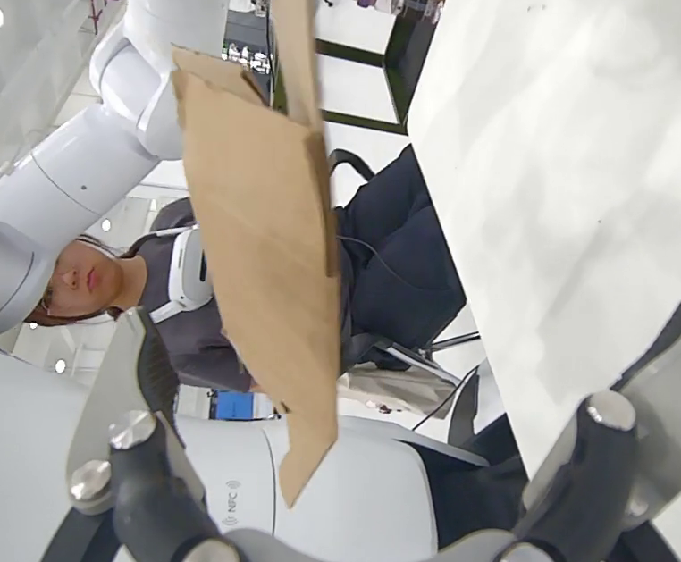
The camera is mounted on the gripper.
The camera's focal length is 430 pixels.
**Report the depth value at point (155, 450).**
8.0 cm.

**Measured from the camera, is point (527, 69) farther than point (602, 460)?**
Yes.

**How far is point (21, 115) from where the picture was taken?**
534.0 cm.

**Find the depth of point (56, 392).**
38.3 cm.

